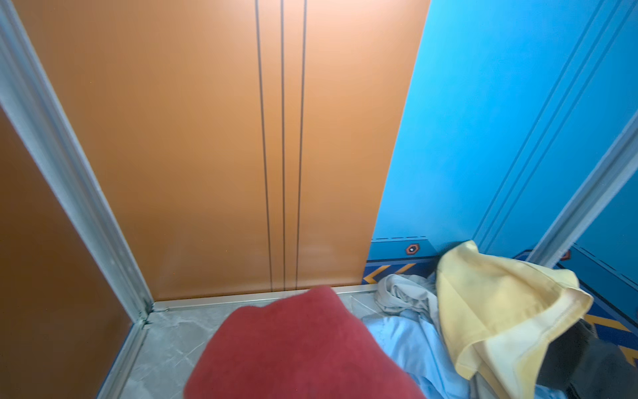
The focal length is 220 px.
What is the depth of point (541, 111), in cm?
48.2
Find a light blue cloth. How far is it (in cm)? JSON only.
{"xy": [408, 339], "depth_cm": 50.5}
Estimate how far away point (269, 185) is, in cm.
48.6
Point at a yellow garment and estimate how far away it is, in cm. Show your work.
Position in the image: (510, 304)
Endpoints: (460, 374), (527, 262)
Span in the image = √((527 − 460)² + (374 − 262)²) = 131 px
True span ≈ 24.9 cm
Distance from the camera = focal length × true span ÷ span in the image = 220 × 24.9 ÷ 131 = 41.8 cm
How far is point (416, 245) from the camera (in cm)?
64.5
